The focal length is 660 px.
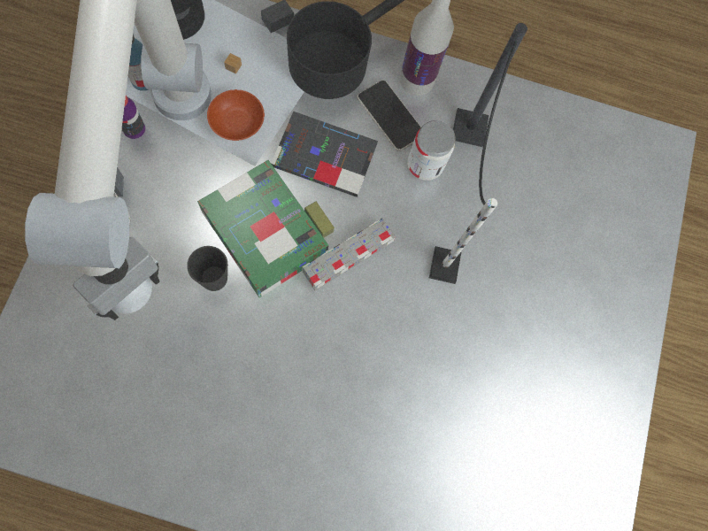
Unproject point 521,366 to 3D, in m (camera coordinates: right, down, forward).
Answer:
(0.319, 0.193, 1.254)

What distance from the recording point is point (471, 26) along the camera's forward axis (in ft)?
7.158

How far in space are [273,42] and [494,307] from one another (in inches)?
28.55

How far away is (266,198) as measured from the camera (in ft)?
4.075

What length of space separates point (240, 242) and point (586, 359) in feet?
2.280

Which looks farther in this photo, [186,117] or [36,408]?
[186,117]

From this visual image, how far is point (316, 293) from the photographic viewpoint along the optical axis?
126.2cm

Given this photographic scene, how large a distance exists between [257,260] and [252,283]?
44 mm

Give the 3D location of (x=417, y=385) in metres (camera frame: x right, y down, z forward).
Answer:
(0.118, 0.224, 1.229)

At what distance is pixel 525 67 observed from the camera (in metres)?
2.154

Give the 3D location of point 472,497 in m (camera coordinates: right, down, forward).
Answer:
(0.212, 0.416, 1.181)

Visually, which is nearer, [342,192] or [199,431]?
[199,431]

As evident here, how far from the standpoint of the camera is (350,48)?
1412mm

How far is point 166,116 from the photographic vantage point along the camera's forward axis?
133.1cm

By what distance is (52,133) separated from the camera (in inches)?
77.35

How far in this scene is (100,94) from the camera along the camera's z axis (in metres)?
0.818

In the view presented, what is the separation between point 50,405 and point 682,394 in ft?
5.432

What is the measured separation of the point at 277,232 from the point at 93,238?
475 mm

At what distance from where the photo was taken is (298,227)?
123.1 centimetres

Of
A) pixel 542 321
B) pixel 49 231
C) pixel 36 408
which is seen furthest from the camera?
pixel 542 321

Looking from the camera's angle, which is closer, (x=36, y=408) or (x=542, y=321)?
(x=36, y=408)

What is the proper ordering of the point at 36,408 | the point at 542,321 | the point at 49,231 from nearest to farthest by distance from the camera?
the point at 49,231
the point at 36,408
the point at 542,321

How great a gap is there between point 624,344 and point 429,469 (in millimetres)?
454
